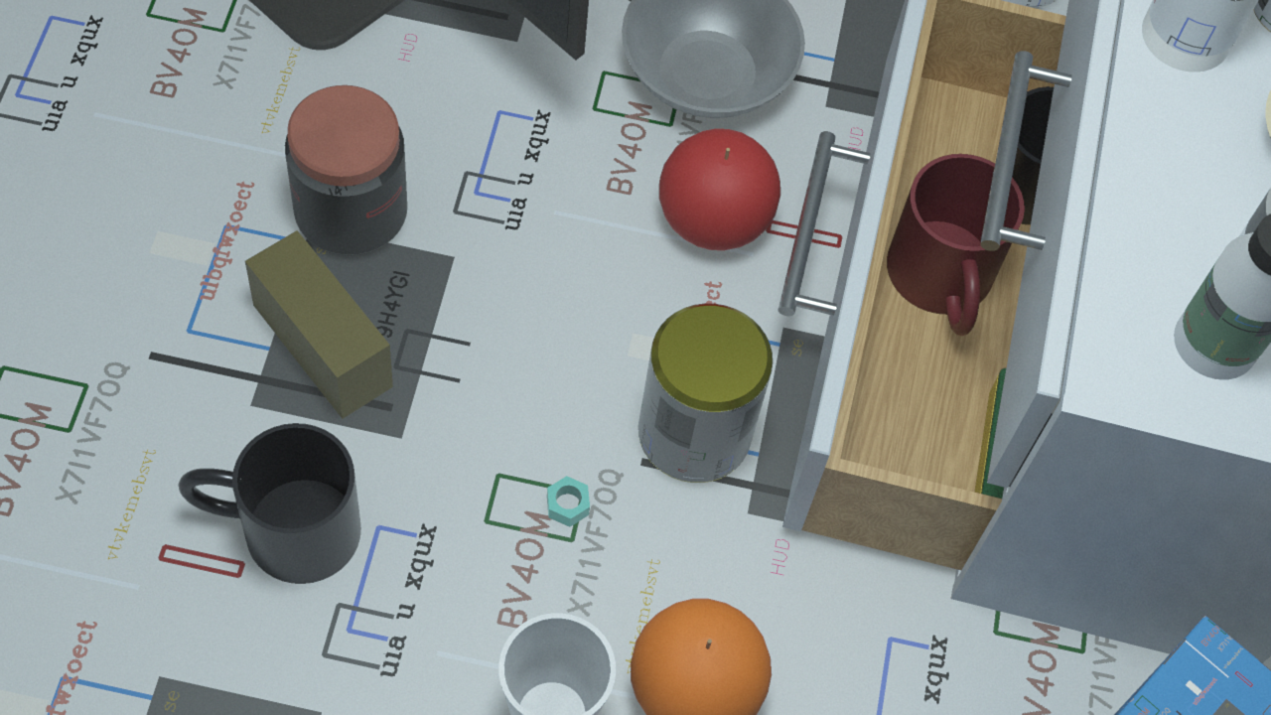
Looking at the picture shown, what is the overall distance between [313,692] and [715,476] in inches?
11.19

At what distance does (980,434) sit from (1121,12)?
293 millimetres

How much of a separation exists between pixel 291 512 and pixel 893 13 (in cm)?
58.3

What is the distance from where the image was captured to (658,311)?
131.8cm

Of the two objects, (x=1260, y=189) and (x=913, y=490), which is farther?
(x=913, y=490)

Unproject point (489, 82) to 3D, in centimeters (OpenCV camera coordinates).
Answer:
(-10.4, -19.5, 139.7)

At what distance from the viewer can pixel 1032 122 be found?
1334 mm

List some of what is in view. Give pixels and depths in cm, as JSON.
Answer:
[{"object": "bowl", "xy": [714, 52], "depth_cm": 141.9}, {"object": "mug", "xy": [289, 496], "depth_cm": 123.1}]

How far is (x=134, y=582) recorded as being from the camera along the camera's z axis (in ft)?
3.939

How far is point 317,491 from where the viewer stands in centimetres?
123.4

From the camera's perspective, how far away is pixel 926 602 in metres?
1.233

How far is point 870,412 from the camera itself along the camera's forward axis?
1.280m

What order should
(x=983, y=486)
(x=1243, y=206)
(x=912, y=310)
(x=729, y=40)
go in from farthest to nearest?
(x=729, y=40), (x=912, y=310), (x=983, y=486), (x=1243, y=206)

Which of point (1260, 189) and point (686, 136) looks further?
point (686, 136)

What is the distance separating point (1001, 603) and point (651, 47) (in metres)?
0.471

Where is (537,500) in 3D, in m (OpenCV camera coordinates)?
(-0.062, 0.090, 1.246)

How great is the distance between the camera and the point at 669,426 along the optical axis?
120.1cm

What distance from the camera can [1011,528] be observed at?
113.2 cm
